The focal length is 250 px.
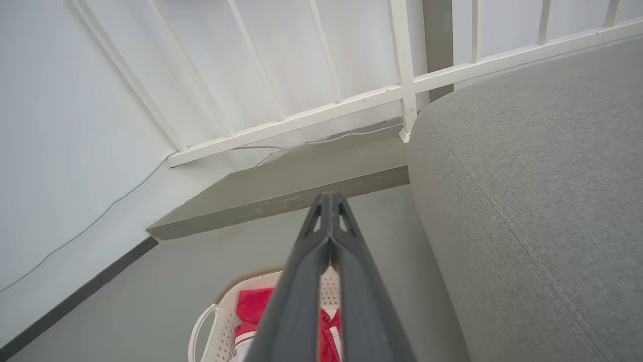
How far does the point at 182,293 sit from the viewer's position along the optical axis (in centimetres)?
70.8

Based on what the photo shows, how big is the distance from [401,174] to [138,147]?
0.87 metres

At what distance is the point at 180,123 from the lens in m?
0.88

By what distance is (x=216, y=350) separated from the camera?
439 mm

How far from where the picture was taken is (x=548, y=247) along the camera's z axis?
19.3 centimetres

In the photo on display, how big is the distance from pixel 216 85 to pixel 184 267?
658 mm

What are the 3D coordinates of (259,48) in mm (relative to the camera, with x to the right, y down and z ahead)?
(-225, -481, 892)

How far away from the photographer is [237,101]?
1.00 metres

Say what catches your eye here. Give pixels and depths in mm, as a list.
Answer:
- basket (223,308): 484 mm

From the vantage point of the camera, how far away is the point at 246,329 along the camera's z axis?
0.47 m

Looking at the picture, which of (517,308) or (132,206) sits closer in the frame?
(517,308)

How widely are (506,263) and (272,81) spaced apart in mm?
942

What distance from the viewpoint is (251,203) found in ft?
2.70

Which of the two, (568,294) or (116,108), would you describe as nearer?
(568,294)

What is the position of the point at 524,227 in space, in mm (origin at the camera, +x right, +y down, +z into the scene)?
(180, 41, 214)

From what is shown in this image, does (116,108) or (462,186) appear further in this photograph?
(116,108)

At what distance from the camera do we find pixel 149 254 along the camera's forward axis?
0.90 metres

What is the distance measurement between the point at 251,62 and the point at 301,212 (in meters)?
0.58
